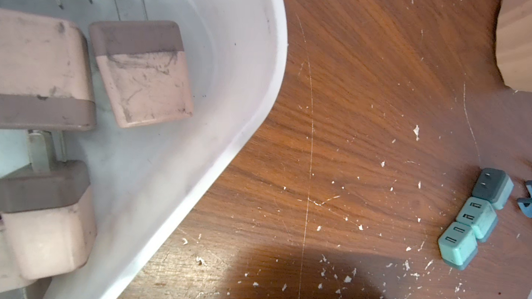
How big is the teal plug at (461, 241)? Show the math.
True size: about 5.3 cm
Endpoints: (444, 261), (472, 229)
Size in pixels = sqrt((472 - 444)^2 + (261 - 229)^2) = 43 px
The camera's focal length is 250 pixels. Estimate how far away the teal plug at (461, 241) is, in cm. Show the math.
Depth = focal length * true size / size in pixels = 250 * 5.3 / 43 = 30.8 cm
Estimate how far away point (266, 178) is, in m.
0.20
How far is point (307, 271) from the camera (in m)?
0.24
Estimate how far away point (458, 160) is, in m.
0.32
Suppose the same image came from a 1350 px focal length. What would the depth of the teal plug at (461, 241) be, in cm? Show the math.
Depth = focal length * true size / size in pixels = 1350 * 5.3 / 43 = 166.4 cm
